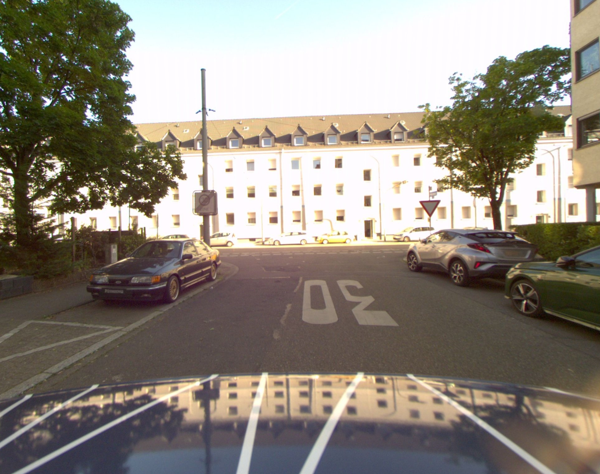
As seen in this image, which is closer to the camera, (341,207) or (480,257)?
(480,257)

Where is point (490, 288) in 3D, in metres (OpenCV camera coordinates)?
(5.26, 1.43, 8.74)

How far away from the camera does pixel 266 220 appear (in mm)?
32613

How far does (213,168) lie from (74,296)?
2723cm

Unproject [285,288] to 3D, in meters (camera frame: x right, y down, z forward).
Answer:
(-0.47, 1.47, 8.10)

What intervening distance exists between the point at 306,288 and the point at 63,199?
1219cm

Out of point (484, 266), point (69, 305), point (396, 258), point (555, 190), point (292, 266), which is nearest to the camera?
point (69, 305)

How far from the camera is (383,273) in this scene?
10787mm

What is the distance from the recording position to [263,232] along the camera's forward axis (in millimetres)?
30666

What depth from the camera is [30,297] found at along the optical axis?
6258mm

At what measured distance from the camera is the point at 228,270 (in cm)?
1201

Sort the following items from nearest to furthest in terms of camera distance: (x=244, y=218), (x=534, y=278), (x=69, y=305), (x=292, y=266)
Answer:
1. (x=534, y=278)
2. (x=69, y=305)
3. (x=292, y=266)
4. (x=244, y=218)

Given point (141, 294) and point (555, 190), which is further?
point (555, 190)

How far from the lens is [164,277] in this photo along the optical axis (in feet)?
19.1

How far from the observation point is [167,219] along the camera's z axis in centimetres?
3160

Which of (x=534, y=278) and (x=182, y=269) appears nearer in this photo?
(x=534, y=278)

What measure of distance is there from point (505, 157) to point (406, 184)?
61.1 ft

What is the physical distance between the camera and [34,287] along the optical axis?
21.1ft

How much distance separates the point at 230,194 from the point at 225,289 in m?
30.4

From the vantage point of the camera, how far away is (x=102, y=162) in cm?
877

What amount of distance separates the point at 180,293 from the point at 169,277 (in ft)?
2.40

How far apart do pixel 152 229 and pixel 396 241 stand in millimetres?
27533

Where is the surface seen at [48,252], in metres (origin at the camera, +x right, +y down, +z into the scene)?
(-6.55, 0.40, 6.57)
